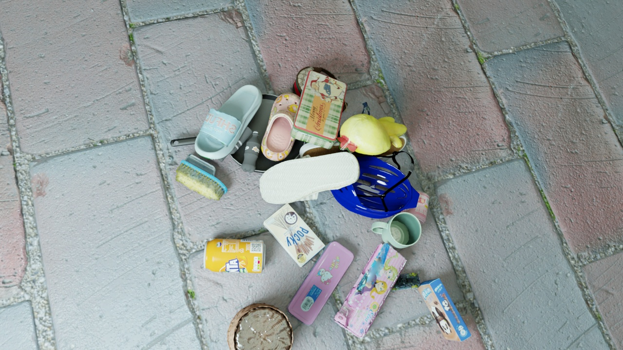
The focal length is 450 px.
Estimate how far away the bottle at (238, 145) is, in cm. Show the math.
Edges: (250, 129), (220, 161)
Actual size ≈ 11.4 cm
Apparent size = √((250 - 220)² + (161 - 129)²) = 44 px
Depth = focal length × actual size / apparent size = 450 × 11.4 / 44 = 116.6 cm
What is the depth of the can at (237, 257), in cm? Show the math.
Edges: (203, 255), (265, 256)
Actual size ≈ 14.8 cm
Apparent size = √((265 - 203)² + (256 - 255)²) = 62 px
Depth = focal length × actual size / apparent size = 450 × 14.8 / 62 = 107.4 cm
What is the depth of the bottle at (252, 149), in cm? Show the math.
Edges: (256, 131), (246, 171)
Actual size ≈ 10.8 cm
Apparent size = √((256 - 246)² + (171 - 131)²) = 41 px
Depth = focal length × actual size / apparent size = 450 × 10.8 / 41 = 118.5 cm
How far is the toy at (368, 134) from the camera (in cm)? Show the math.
Edges: (338, 137), (403, 145)
Actual size ≈ 16.2 cm
Apparent size = √((403 - 338)² + (145 - 137)²) = 65 px
Depth = focal length × actual size / apparent size = 450 × 16.2 / 65 = 112.2 cm
